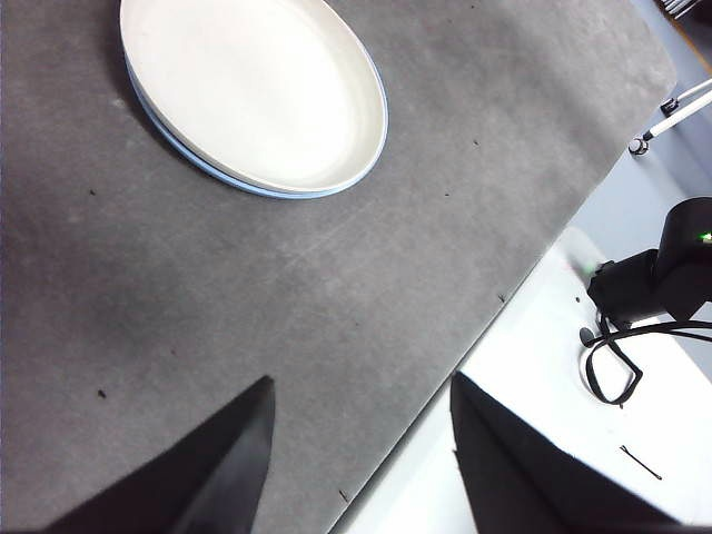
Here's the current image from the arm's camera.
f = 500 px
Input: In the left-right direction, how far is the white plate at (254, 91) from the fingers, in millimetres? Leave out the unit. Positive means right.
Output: -86
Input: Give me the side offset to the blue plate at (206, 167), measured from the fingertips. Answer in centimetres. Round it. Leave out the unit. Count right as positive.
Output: -11
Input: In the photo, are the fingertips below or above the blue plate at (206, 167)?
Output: below
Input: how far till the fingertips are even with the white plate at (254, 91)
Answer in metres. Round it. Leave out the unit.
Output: 0.31
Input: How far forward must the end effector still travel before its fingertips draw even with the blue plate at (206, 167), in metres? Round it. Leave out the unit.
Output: 0.24
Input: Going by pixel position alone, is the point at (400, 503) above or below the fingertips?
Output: below
